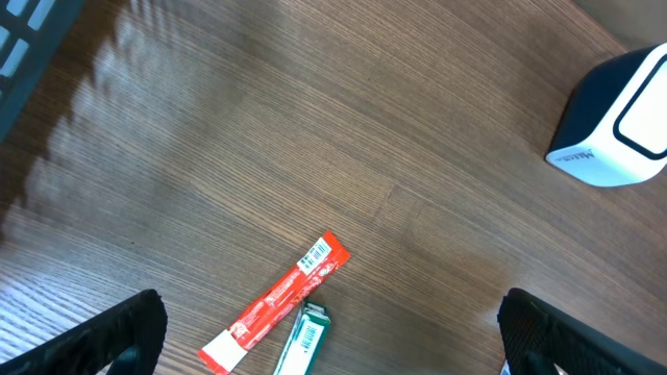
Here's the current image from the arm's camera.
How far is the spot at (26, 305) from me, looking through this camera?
26.8 centimetres.
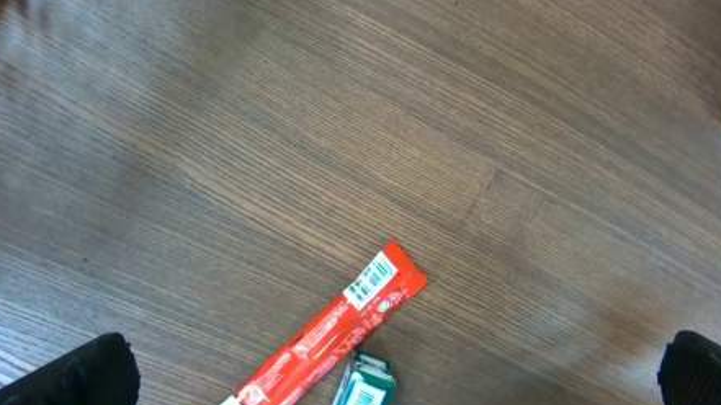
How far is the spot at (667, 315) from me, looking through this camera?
35.2 centimetres.
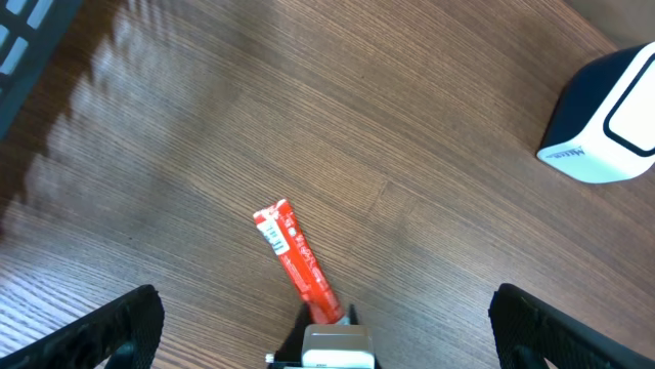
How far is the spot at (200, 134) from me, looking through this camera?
29.6 centimetres.
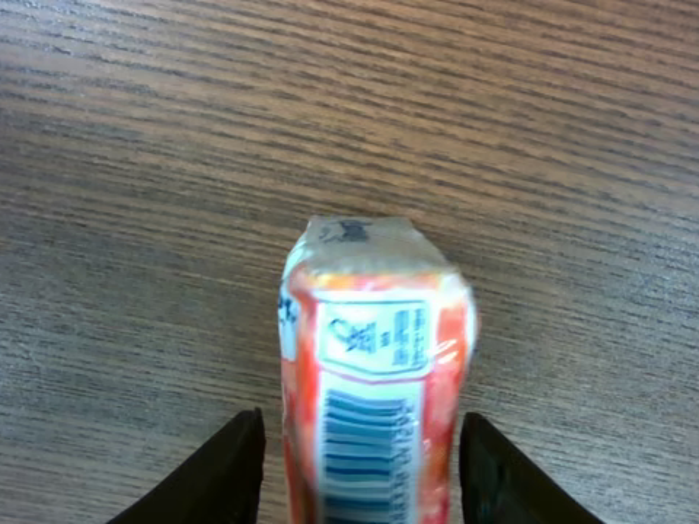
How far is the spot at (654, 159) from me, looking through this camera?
11.2 centimetres.
